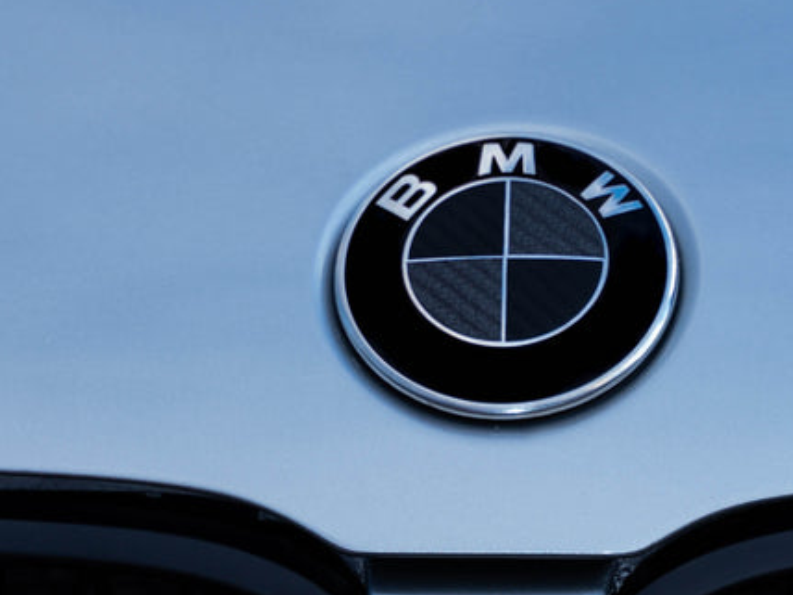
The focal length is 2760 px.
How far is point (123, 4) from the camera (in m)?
0.688
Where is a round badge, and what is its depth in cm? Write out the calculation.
Pixel: (508, 277)
Opposite edges: (334, 290), (677, 265)
Apparent span = √((677 − 334)² + (290 − 265)²) = 344 px
Real span ≈ 8.2 cm
Depth = focal length × real span ÷ apparent span = 2760 × 8.2 ÷ 344 = 65.8 cm
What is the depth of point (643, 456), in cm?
64.2
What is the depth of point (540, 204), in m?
0.662
